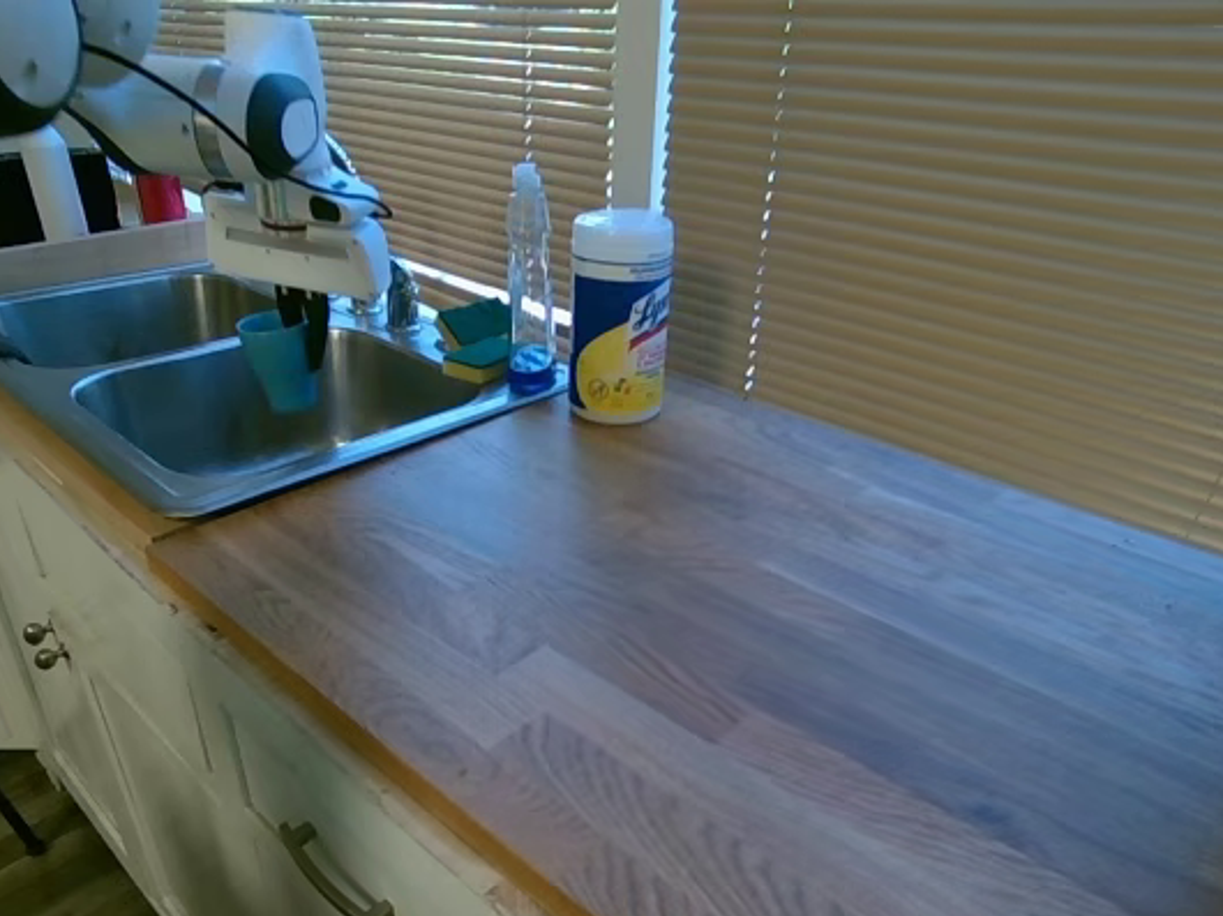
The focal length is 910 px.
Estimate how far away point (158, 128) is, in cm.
76.1
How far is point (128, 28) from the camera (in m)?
0.55
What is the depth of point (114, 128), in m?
0.75
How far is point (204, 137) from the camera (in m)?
0.76
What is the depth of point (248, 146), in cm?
75.6
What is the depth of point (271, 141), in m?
0.76
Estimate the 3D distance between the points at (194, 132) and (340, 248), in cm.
18.3
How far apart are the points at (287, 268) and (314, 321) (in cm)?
6.2
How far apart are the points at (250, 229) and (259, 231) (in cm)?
1.1
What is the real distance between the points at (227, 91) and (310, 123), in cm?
7.7
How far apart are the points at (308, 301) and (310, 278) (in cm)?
3.3
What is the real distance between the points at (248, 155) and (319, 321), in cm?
23.4
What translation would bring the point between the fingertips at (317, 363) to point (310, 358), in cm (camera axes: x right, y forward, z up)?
-0.4, -1.4, 0.2
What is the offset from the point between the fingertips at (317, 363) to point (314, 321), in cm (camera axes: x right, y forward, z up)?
0.9, -4.5, 3.5
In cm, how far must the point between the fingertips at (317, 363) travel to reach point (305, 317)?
5.9
